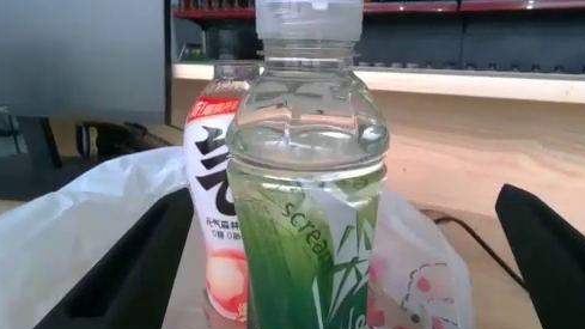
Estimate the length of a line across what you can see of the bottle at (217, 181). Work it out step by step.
Real span ≈ 14.8 cm
Edges: (211, 304), (223, 61)
Apparent span = √((223 - 211)² + (304 - 61)²) = 243 px
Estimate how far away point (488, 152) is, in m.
0.49
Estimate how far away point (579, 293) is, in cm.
8.6
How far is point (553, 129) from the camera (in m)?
0.45
